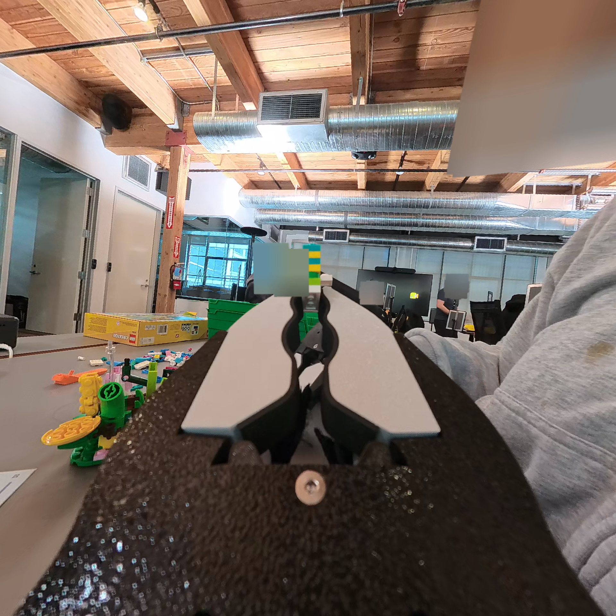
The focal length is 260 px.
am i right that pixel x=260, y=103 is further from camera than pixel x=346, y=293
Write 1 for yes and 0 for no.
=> 1
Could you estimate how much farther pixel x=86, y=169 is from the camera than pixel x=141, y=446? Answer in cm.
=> ~363 cm.
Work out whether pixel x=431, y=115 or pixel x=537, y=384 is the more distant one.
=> Pixel x=431, y=115.
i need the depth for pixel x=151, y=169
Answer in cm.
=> ~473 cm.
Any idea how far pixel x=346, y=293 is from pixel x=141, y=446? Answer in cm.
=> ~22 cm.
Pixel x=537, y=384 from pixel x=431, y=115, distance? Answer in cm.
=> ~304 cm.
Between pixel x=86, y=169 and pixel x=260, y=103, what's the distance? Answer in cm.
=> ~292 cm.
